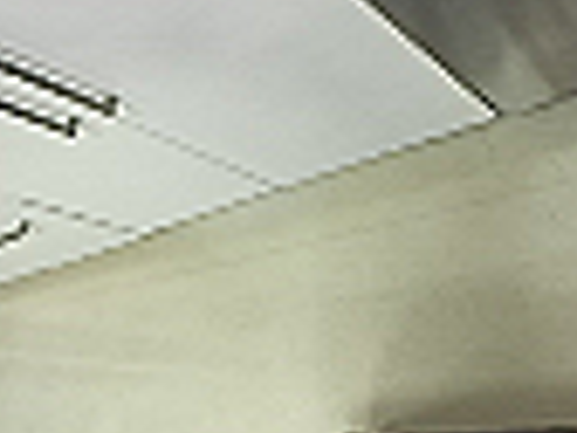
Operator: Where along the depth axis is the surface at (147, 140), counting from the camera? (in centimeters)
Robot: 109.2 cm.
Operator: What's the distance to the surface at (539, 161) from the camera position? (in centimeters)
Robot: 105.2 cm.
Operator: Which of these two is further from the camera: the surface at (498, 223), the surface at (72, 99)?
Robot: The surface at (498, 223).
